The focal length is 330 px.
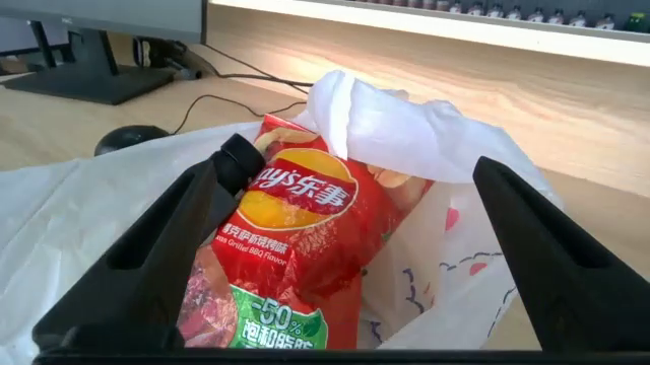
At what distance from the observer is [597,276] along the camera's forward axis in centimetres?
7.0

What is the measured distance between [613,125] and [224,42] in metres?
0.624

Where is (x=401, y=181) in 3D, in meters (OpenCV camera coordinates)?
(0.050, -0.001, 0.214)

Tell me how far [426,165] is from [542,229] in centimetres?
12.1

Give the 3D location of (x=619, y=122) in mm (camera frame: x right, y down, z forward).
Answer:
(345, -73, 387)

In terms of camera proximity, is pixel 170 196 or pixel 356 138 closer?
pixel 170 196

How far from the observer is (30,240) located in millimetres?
189

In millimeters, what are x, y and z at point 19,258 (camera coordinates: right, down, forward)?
(-167, 41, 184)

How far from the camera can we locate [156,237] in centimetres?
8.4

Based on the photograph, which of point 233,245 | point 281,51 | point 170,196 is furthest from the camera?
point 281,51

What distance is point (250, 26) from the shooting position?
595 mm

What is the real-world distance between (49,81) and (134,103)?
19.1 centimetres

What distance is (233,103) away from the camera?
58.8cm

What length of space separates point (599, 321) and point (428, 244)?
0.527ft

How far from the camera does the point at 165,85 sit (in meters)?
0.644

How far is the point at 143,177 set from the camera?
0.258 metres

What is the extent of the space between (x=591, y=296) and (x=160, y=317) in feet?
0.298

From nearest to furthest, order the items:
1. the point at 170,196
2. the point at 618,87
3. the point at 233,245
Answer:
the point at 170,196, the point at 233,245, the point at 618,87

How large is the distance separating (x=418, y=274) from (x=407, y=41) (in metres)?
0.364

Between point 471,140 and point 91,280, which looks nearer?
point 91,280

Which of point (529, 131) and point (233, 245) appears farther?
point (529, 131)

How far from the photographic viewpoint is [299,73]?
0.592m

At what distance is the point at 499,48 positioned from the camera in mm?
418
